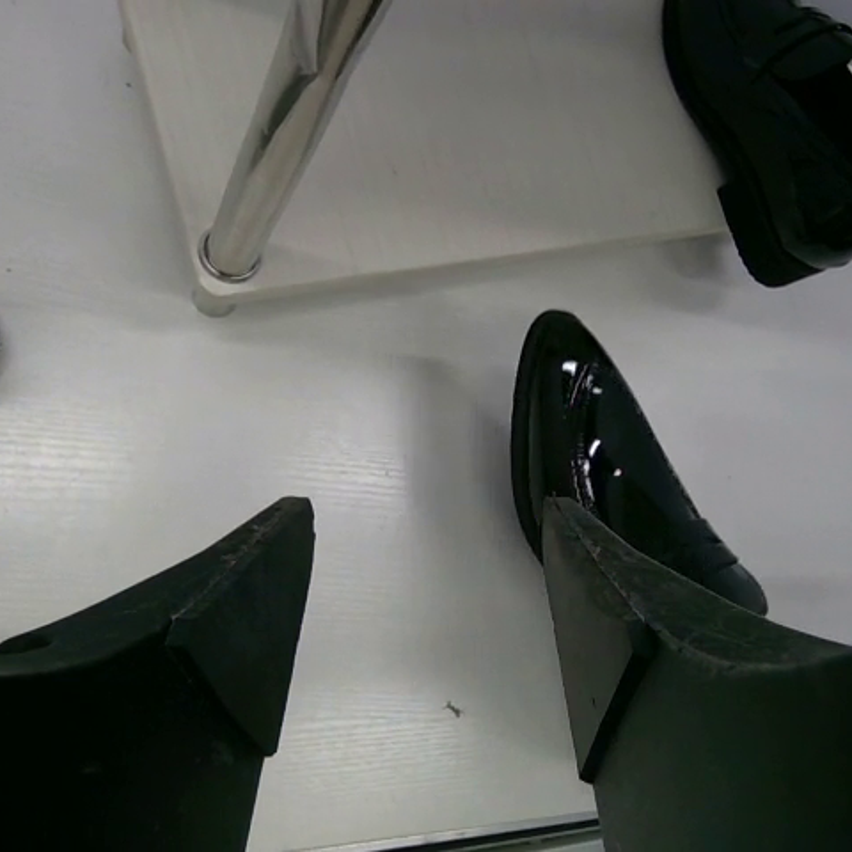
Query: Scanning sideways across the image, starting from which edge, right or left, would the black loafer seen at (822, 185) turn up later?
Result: left
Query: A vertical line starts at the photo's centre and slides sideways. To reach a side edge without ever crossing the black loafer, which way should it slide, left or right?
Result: left
